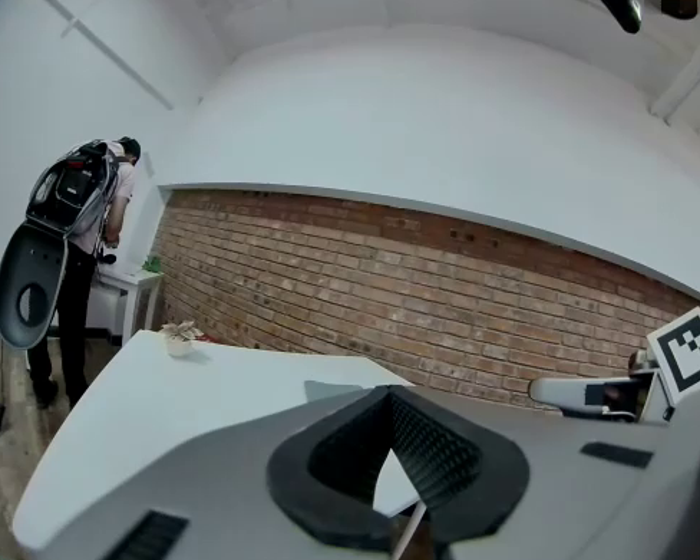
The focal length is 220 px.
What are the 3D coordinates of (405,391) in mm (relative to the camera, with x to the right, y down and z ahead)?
(27, 57, 100)

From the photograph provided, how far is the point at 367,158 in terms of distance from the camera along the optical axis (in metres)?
0.899

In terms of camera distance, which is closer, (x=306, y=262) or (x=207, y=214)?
(x=306, y=262)

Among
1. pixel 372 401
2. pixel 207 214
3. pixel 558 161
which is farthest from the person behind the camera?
pixel 207 214

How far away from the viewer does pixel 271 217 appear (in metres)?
1.184

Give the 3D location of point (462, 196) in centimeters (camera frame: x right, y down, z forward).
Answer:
(43.6, -33.4, 74.3)

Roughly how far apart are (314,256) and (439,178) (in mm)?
667

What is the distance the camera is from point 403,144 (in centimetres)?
85.4

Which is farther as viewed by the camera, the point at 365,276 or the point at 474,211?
the point at 365,276

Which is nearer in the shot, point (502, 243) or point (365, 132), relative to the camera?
point (502, 243)

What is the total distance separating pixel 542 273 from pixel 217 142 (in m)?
2.116

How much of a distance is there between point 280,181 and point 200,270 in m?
0.809

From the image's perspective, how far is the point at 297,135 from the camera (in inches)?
41.74

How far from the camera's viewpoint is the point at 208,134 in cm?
138.5

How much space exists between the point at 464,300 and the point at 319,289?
646mm

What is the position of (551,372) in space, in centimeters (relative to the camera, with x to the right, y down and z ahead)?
(82.5, 40.5, 63.7)

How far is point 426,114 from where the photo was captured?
841 millimetres

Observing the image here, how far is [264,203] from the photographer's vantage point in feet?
4.011

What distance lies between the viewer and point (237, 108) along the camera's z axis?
1.335m

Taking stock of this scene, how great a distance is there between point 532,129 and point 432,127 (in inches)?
19.39

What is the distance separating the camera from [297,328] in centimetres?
102.2

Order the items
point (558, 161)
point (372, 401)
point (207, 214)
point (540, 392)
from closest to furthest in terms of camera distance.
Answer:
point (372, 401) < point (540, 392) < point (558, 161) < point (207, 214)

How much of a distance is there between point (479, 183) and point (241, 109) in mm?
1705
